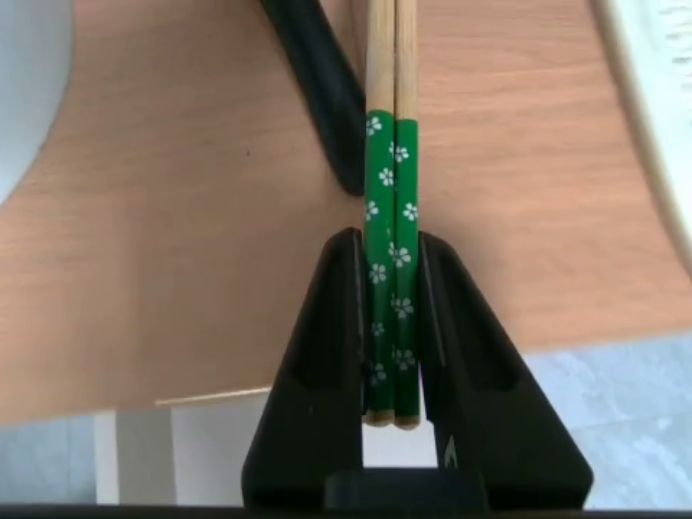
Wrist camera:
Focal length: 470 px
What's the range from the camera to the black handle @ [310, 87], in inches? 6.4 inches.
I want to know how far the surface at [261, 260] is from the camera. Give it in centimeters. 16.9 centimeters.
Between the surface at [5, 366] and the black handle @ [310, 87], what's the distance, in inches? 5.5 inches.
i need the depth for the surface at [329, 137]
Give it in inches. 6.3 inches.
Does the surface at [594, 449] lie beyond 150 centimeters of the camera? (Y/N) N.
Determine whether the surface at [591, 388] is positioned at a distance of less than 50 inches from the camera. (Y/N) Y.
